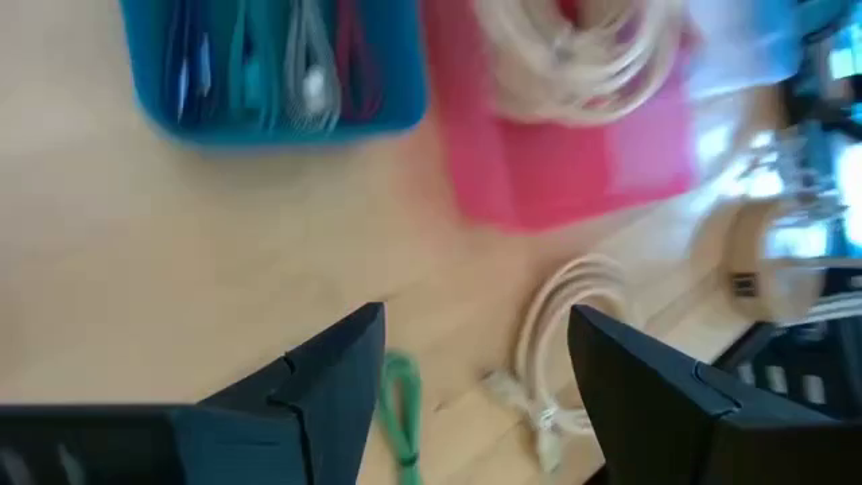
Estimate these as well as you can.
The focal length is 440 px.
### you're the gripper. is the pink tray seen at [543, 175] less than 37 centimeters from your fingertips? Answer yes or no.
Yes.

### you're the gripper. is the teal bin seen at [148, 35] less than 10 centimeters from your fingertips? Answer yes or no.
No.

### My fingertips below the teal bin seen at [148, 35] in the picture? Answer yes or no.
Yes.

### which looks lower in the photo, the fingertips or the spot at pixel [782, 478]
The spot at pixel [782, 478].

